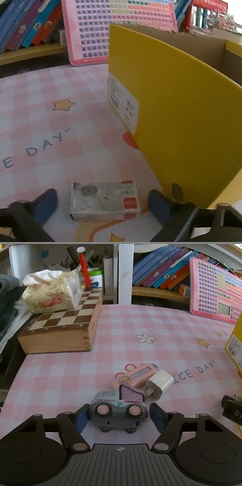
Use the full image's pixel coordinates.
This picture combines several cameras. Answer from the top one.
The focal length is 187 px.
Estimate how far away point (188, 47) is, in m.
0.243
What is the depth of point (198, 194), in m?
0.107
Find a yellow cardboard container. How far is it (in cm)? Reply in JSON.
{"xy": [183, 122], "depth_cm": 11.7}
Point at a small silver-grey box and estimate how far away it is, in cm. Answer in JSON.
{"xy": [105, 203], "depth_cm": 14.8}
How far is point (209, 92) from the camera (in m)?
0.086
